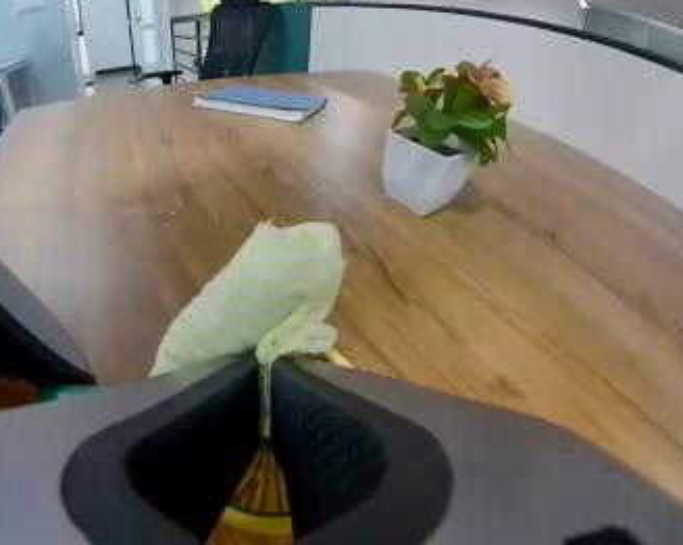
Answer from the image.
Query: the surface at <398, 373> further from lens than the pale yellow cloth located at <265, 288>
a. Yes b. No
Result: a
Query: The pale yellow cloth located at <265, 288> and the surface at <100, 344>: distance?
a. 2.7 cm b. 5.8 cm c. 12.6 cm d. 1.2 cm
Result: c
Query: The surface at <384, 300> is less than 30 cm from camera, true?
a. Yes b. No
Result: a
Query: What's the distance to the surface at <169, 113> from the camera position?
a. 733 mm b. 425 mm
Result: b
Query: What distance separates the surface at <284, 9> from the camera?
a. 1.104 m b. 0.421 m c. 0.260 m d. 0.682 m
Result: a
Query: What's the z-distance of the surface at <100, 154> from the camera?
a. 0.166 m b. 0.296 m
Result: b
